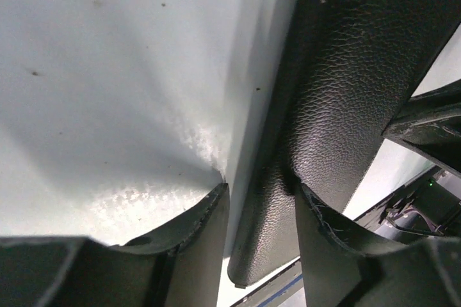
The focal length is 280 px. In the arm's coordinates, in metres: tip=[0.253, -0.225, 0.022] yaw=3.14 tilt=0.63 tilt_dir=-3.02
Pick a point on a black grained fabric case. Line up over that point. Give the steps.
Black grained fabric case: pixel (363, 45)
Where the gripper would land: (259, 185)
Error right in the image ≈ 0.051 m
Error up in the image ≈ 0.068 m
Image right, in the arm's axes = (cos(yaw), sin(yaw)) = (cos(3.14), sin(3.14)) = (-1.000, 0.002)
Image up, in the arm's axes = (-sin(yaw), cos(yaw)) = (-0.002, -1.000)
Move = error right * image right + error up * image up = 0.051 * (-1.000, 0.002) + 0.068 * (-0.002, -1.000) = (-0.051, -0.068) m
Target = tip + move = (0.253, -0.225) + (-0.051, -0.068) = (0.202, -0.293) m
Distance to move = sqrt((-0.051)^2 + (-0.068)^2) = 0.085 m
Lined up before the move (within 0.02 m)? 0.085 >= 0.02, so no
